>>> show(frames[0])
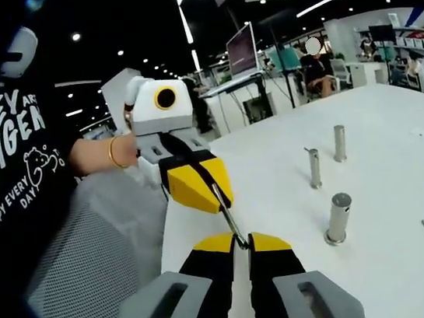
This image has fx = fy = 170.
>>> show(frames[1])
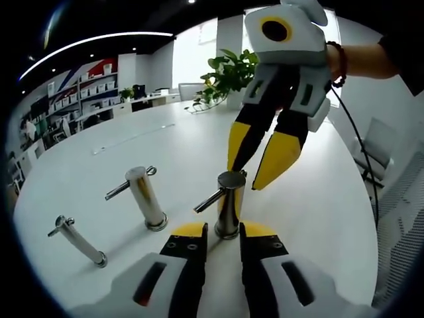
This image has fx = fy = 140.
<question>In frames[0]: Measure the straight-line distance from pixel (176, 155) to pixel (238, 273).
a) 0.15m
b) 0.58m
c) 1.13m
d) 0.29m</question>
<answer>a</answer>
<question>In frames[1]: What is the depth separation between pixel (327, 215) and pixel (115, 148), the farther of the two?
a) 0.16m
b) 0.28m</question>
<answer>a</answer>
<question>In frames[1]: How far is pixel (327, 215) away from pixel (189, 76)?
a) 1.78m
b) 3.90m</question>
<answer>b</answer>
